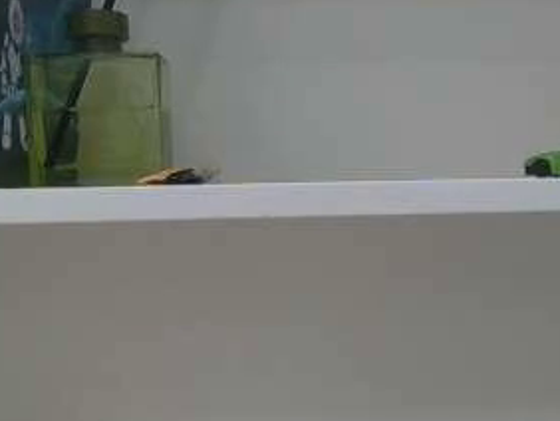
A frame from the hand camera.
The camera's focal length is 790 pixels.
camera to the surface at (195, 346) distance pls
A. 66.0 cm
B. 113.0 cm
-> A
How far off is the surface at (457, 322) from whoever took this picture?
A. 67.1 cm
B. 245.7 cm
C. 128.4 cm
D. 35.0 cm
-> A
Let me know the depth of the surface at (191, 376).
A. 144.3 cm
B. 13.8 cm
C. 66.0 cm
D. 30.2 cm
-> C
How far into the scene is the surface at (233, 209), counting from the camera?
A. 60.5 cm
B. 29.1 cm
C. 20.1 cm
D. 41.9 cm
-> D
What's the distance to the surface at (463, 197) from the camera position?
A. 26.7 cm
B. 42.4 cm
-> B
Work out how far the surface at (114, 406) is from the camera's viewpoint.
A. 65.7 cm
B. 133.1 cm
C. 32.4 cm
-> A
